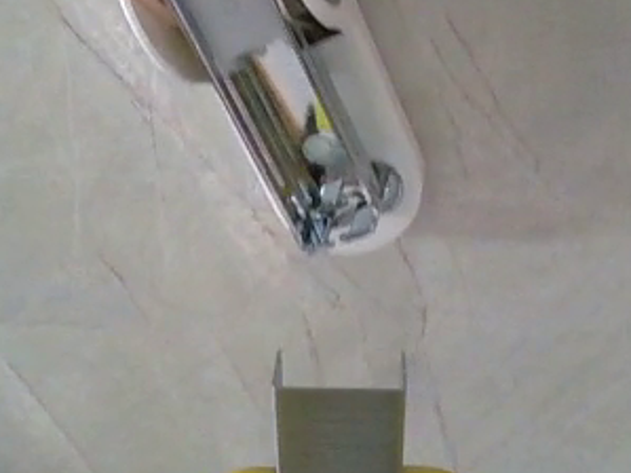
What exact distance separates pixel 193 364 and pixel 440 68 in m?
0.083

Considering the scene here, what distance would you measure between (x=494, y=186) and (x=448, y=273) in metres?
0.020

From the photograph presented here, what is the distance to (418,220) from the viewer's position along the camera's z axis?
154 millimetres

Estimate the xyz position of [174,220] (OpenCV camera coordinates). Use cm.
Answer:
(-2.8, -0.3, 16.4)

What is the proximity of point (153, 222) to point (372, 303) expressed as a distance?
4.6 centimetres

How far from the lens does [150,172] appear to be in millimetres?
160

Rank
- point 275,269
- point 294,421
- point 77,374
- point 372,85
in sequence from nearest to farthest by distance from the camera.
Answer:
point 294,421
point 372,85
point 275,269
point 77,374

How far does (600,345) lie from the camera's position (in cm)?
15.9

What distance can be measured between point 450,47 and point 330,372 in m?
0.072

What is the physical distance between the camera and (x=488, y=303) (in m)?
0.159

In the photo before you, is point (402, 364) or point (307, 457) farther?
point (402, 364)

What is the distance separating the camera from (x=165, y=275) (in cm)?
17.0

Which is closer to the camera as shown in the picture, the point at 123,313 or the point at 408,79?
the point at 408,79

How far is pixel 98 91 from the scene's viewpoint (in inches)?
6.07

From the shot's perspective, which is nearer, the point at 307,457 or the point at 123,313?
the point at 307,457

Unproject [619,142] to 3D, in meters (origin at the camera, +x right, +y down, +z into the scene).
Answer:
(0.052, -0.016, 0.140)

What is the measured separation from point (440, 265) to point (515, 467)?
0.051m

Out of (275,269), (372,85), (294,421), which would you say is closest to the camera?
(294,421)

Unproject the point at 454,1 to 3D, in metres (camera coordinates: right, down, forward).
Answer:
(0.023, -0.039, 0.134)

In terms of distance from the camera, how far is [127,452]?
0.195 m

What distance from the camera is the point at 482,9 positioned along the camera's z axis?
0.134 m

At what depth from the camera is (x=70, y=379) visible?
0.188 m
